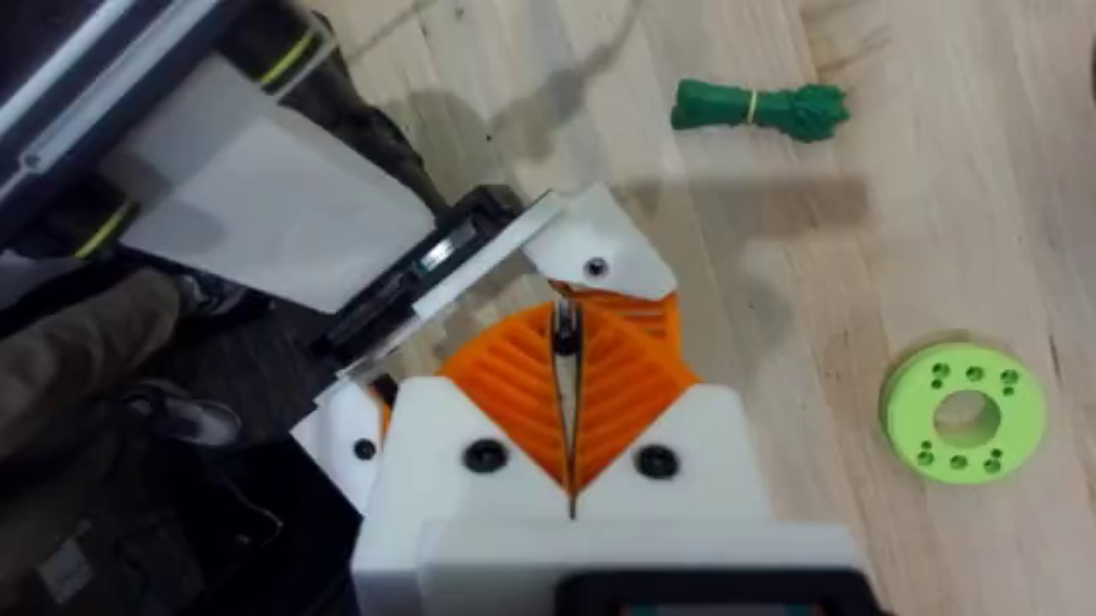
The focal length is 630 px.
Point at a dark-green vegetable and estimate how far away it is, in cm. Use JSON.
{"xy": [764, 108], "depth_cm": 37.4}
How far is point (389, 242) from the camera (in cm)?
23.0
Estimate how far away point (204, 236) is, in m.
0.187
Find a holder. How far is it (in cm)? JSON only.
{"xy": [1019, 416], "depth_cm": 37.9}
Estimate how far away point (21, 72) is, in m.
0.132
